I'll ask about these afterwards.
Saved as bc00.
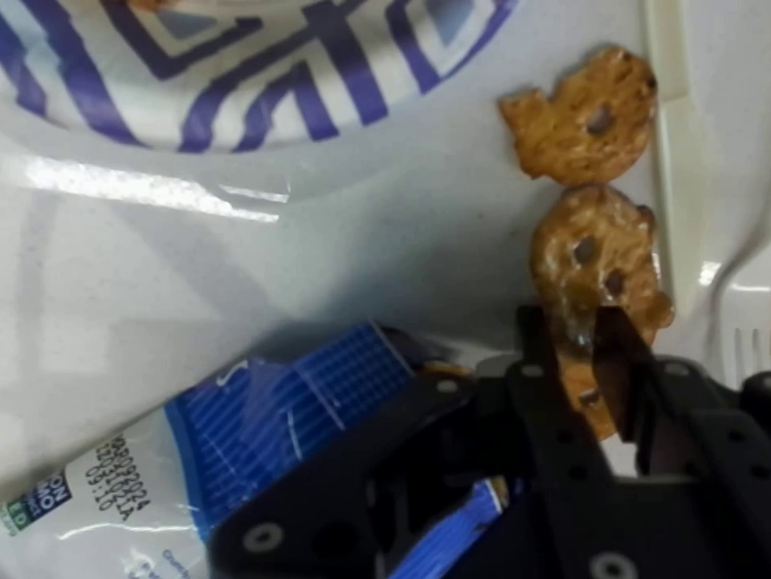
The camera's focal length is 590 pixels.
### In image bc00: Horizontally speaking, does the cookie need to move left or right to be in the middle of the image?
left

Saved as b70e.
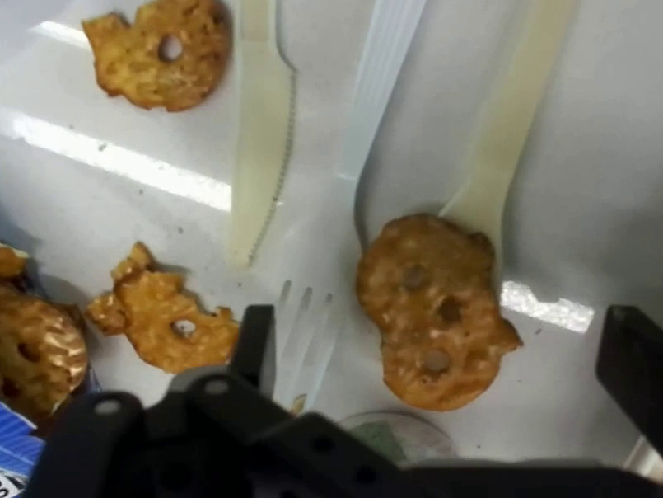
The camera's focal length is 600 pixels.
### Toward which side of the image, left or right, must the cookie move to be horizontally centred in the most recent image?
right

